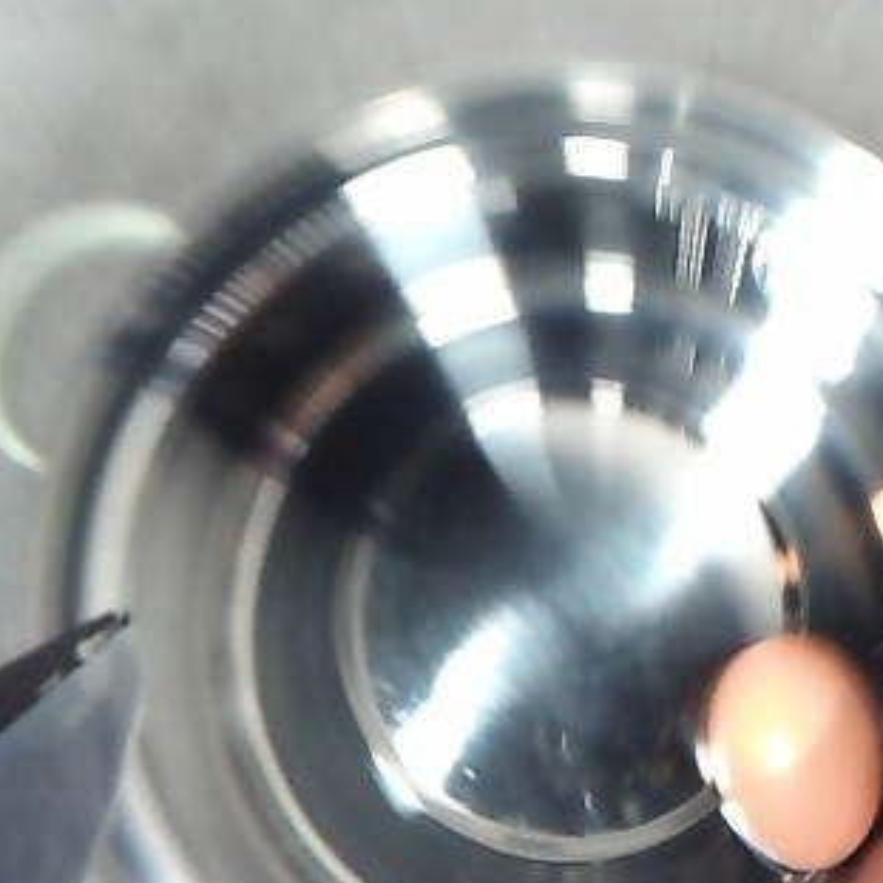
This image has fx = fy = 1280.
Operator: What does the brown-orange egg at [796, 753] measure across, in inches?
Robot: About 2 in
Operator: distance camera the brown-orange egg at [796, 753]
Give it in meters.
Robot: About 0.31 m
